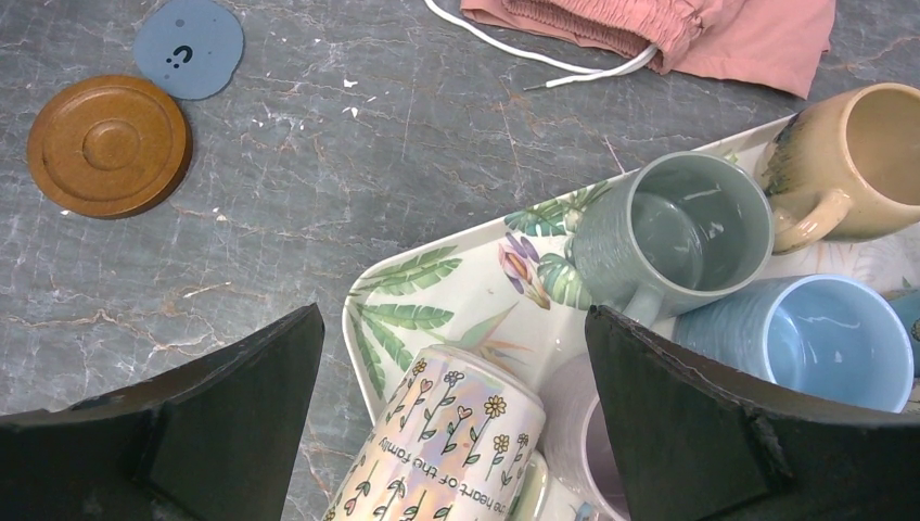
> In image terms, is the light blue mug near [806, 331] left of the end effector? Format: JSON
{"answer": false}
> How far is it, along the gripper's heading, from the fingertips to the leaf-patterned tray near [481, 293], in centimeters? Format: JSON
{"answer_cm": 11.7}
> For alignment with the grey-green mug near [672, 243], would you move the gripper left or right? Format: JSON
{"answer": "right"}
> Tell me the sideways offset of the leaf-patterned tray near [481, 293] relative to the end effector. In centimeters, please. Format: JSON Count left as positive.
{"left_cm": -1.9}
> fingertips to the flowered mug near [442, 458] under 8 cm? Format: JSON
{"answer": false}
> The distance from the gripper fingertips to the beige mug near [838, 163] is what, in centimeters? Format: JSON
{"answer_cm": 28.6}
